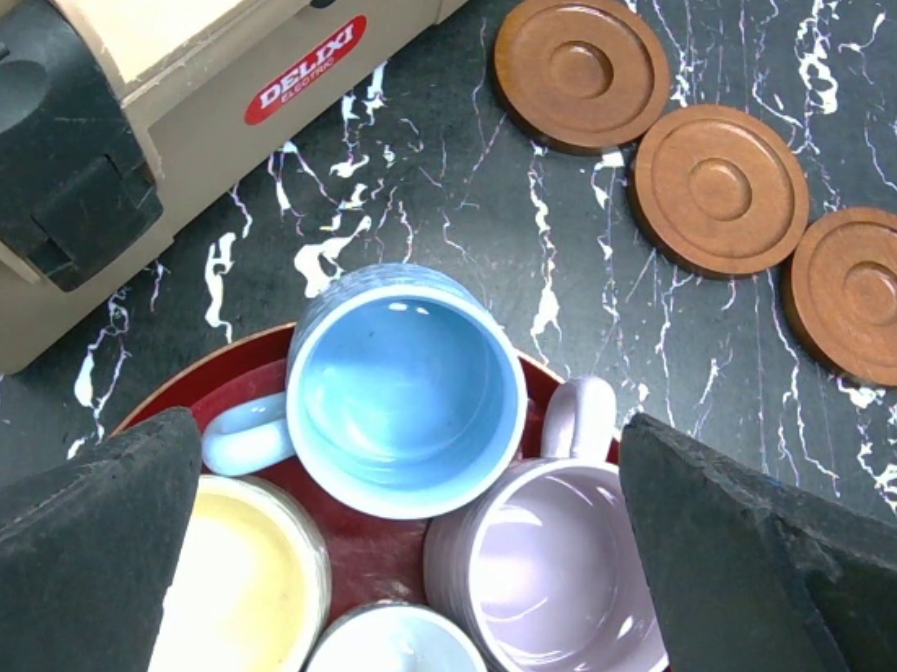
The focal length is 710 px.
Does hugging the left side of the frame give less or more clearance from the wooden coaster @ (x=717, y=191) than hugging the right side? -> more
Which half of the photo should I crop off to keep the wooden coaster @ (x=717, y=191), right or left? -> left
